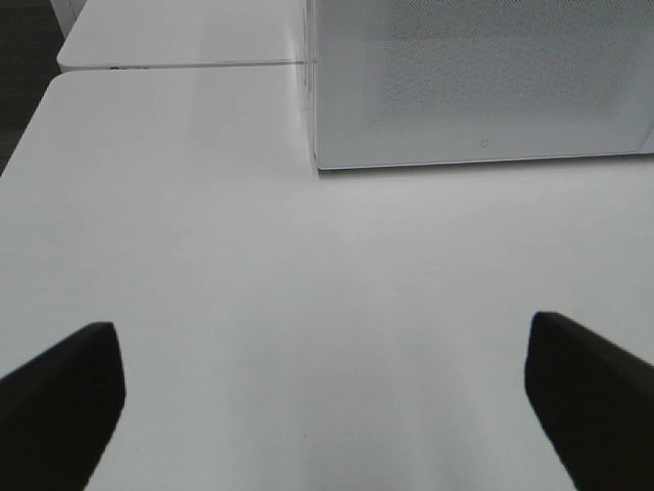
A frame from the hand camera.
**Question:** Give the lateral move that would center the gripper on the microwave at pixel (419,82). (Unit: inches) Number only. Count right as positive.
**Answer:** 3.5

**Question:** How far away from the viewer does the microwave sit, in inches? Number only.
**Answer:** 17.8

